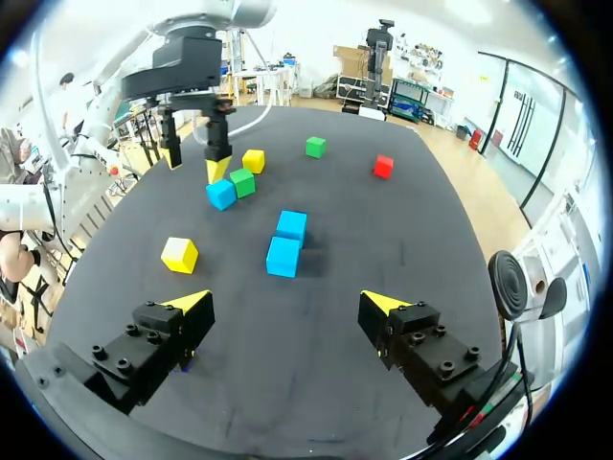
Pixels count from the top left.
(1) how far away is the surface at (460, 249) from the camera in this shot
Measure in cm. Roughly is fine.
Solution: approximately 24 cm
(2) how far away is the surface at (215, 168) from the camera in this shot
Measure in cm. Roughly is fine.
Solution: approximately 21 cm
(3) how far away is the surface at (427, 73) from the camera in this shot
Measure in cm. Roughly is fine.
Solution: approximately 262 cm
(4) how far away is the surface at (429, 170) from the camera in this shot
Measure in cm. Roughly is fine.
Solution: approximately 39 cm
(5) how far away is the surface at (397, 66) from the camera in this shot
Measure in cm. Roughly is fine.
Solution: approximately 274 cm
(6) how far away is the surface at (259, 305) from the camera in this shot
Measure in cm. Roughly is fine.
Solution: approximately 19 cm
